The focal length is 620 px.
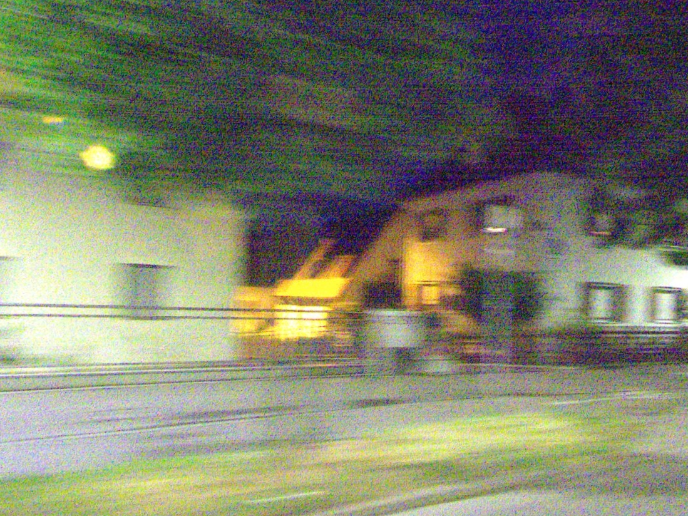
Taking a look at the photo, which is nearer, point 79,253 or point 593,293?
point 79,253

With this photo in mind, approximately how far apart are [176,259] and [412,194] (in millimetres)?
12883

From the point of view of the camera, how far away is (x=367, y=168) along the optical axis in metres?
5.36

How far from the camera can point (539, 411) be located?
7519mm

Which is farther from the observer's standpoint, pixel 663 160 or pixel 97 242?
pixel 97 242

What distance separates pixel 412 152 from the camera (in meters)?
5.55

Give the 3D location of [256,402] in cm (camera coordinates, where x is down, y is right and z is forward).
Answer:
(188, -116, 829)

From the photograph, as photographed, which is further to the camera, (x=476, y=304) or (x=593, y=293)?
(x=593, y=293)

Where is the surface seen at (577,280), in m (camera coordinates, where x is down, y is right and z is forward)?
(0.74, 8.24, 21.23)

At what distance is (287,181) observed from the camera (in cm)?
483

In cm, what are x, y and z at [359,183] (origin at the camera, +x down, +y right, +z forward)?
(-56, 13, 488)

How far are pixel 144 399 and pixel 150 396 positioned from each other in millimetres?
277

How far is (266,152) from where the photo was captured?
483 centimetres

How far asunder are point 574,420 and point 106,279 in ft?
40.9

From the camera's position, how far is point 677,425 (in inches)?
290

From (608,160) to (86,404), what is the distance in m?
9.20

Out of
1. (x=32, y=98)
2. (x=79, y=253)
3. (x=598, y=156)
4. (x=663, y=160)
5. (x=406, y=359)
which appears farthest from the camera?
(x=79, y=253)

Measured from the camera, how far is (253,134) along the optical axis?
5.74 meters

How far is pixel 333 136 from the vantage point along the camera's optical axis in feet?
17.0

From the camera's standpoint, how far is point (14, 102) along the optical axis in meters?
4.41

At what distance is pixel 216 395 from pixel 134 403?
1124 mm

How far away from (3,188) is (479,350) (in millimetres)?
14637

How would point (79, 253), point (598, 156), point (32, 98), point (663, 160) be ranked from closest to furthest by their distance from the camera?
point (32, 98)
point (598, 156)
point (663, 160)
point (79, 253)
